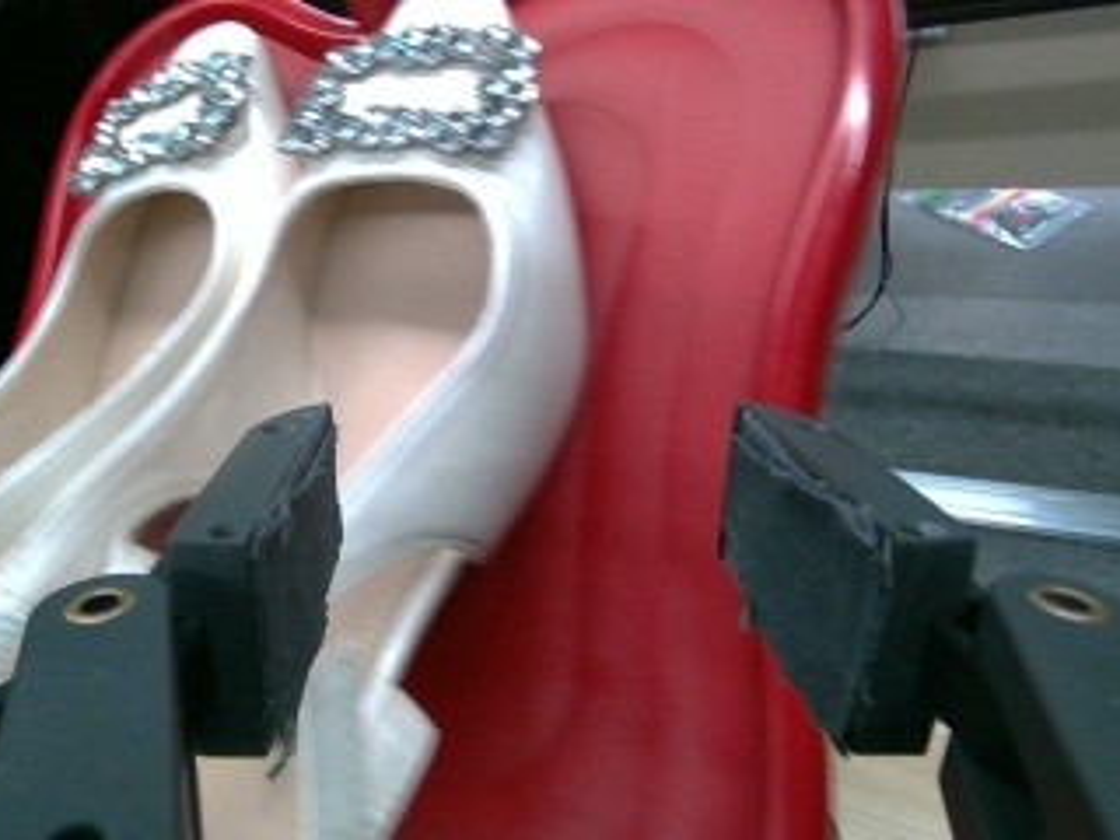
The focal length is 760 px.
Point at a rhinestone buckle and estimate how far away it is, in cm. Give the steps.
Position in the image: (495, 50)
Edges: (308, 92), (536, 87)
Span in pixels = √((536 - 308)² + (92 - 87)²) = 228 px
Actual span ≈ 5.3 cm
Depth = focal length · actual span / span in pixels = 760 · 5.3 / 228 = 17.7 cm
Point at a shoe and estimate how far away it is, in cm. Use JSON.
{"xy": [180, 176], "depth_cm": 19.1}
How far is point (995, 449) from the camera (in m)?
1.311
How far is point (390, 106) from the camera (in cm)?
16.8
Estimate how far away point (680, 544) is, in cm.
16.8
